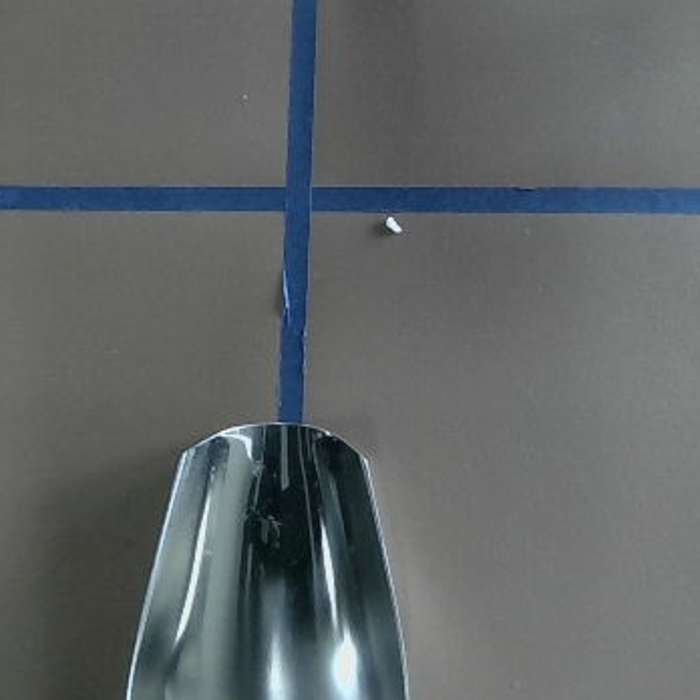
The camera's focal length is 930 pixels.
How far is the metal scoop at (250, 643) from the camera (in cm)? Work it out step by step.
Real size ~ 9.3 cm
Endpoints: (137, 643), (401, 643)
Size in pixels = 401 - 137 = 264 px
Distance = focal length * real size / size in pixels = 930 * 9.3 / 264 = 32.8 cm
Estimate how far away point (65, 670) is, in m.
0.368
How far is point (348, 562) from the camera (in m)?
0.340
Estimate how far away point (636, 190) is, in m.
0.359
